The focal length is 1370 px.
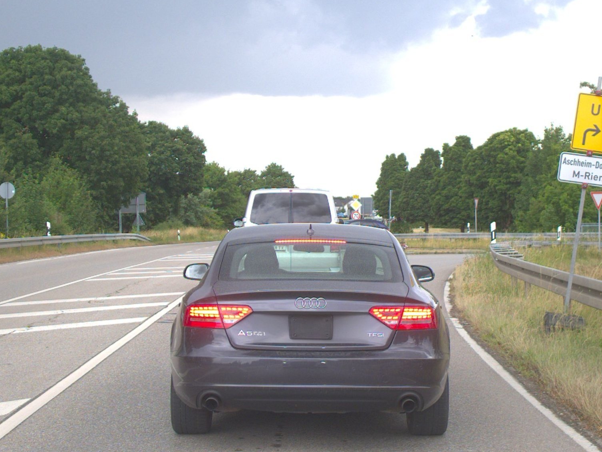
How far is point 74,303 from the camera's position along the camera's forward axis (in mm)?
22307

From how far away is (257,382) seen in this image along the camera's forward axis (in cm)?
797

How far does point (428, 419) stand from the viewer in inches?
324

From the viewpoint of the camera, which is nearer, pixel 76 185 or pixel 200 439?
pixel 200 439

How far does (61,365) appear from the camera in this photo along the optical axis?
1323 cm

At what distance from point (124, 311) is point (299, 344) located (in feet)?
41.7

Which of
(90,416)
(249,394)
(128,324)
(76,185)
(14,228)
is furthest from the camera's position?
(76,185)

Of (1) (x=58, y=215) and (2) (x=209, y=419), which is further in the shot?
(1) (x=58, y=215)

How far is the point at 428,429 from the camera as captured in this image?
844cm

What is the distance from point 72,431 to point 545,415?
3.50 metres

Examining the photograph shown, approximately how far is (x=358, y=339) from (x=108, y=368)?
553 centimetres

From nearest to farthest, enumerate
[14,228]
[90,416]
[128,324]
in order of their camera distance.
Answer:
[90,416] < [128,324] < [14,228]

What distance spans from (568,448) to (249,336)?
90.5 inches

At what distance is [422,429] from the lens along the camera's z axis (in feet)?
29.5

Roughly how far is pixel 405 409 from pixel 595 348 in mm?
5848

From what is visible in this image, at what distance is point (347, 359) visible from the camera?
26.1 ft

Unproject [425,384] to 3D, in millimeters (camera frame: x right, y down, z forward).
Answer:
(722, 914, 7970)

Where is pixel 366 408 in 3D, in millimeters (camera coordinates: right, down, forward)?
(383, 1054, 7962)

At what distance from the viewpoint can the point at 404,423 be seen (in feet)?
26.8

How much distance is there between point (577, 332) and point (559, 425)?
183 inches

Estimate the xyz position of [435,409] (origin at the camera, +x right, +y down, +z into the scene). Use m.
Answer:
(0.80, 1.08, 8.13)

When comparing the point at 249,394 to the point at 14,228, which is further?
the point at 14,228

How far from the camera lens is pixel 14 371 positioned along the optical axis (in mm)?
12675
